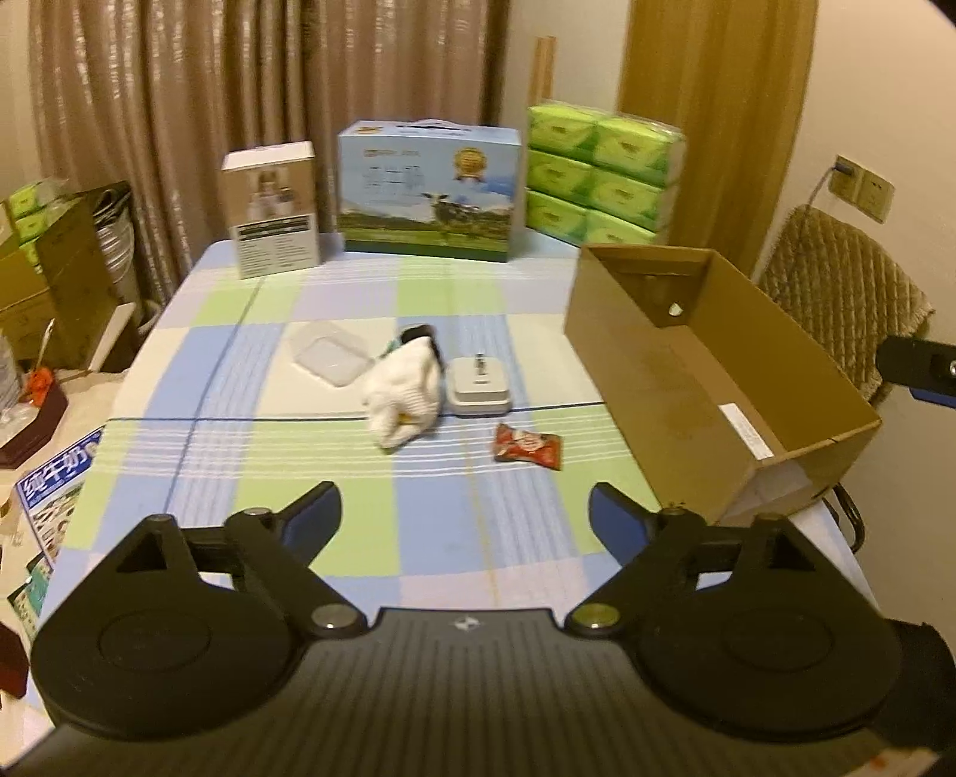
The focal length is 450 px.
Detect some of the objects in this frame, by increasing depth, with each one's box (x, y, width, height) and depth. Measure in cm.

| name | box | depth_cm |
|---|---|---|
| white cloth | [363, 337, 77, 113] | 40.8 |
| red snack packet | [493, 423, 69, 47] | 41.6 |
| cardboard box | [565, 245, 315, 279] | 42.4 |
| clear plastic container | [291, 322, 82, 65] | 51.8 |
| brown white product box | [220, 142, 100, 136] | 56.2 |
| green tissue pack | [592, 117, 93, 71] | 58.5 |
| brown curtain | [619, 0, 198, 273] | 62.8 |
| blue milk carton box | [338, 120, 183, 141] | 63.6 |
| green tissue pack | [588, 168, 90, 65] | 64.9 |
| green tissue pack | [528, 102, 79, 60] | 66.3 |
| green tissue pack | [526, 150, 69, 56] | 71.7 |
| green tissue pack | [585, 210, 82, 34] | 73.1 |
| green tissue pack | [526, 189, 63, 56] | 77.3 |
| brown curtain | [30, 0, 477, 302] | 100.1 |

